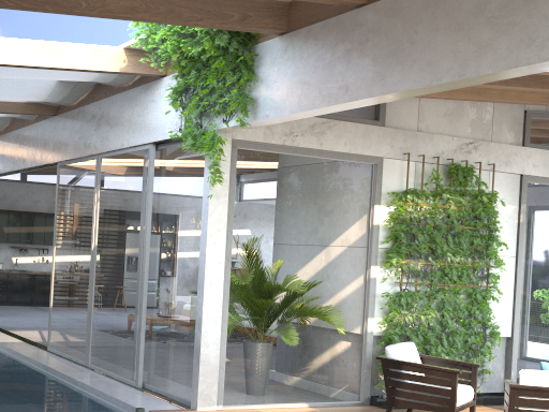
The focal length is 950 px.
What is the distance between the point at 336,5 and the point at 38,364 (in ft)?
23.2

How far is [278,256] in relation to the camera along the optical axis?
378 inches

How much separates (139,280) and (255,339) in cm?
186

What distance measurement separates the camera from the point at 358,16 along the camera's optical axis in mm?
7115

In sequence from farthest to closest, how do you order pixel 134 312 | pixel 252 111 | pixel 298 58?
pixel 134 312 → pixel 252 111 → pixel 298 58

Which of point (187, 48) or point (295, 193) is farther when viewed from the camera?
point (295, 193)

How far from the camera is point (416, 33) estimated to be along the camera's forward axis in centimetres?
647

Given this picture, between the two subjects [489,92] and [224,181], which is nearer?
[224,181]

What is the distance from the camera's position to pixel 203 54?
9.24m

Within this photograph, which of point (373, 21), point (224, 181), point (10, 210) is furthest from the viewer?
point (10, 210)

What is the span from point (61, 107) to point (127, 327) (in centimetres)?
431

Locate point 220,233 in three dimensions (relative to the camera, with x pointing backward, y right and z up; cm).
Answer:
(-924, -53, -27)

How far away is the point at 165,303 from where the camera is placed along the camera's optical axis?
1019cm

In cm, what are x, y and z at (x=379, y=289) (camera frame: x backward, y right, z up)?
(-1018, 112, -89)

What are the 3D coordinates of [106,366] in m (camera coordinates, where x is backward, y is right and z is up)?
(-11.44, -2.03, -1.94)

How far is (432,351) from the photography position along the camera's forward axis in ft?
33.5

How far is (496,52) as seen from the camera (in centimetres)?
575

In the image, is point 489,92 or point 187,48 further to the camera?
point 489,92

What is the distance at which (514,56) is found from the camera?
5.62 metres

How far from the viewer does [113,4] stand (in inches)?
290

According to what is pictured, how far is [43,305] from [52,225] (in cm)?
197

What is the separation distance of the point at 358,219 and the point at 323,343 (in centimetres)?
137

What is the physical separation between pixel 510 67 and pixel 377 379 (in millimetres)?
5198
